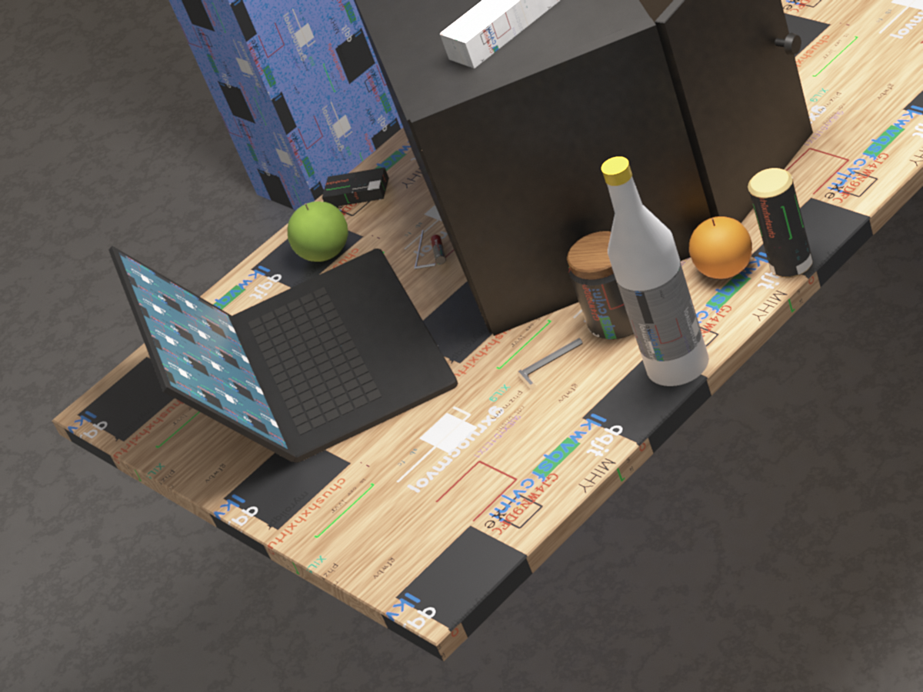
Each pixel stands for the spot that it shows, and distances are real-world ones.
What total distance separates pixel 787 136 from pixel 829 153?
6.1cm

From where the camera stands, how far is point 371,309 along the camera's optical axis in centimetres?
279.2

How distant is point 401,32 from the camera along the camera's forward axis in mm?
2647

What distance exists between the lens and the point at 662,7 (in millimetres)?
3119

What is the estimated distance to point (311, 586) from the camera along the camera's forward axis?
341.9 cm

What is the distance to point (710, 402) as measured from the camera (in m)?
3.462

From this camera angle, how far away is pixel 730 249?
2.598 metres

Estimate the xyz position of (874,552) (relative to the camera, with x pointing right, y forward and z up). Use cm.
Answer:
(60.0, 312.1, -30.0)

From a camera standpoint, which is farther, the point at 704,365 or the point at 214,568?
the point at 214,568

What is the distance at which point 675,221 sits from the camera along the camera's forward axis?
265.8cm

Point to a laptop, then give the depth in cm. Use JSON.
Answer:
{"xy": [292, 354], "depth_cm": 277.0}

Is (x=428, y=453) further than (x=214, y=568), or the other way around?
(x=214, y=568)

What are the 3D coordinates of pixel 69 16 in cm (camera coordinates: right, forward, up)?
(-93.5, 513.0, 78.6)

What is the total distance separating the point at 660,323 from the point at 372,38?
20.66 inches

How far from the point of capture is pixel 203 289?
13.519 feet

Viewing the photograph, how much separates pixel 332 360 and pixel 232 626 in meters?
0.818

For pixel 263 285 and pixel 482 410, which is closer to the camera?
pixel 482 410

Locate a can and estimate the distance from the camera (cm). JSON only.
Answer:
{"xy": [780, 222], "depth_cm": 255.1}

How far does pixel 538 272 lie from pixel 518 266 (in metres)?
0.028
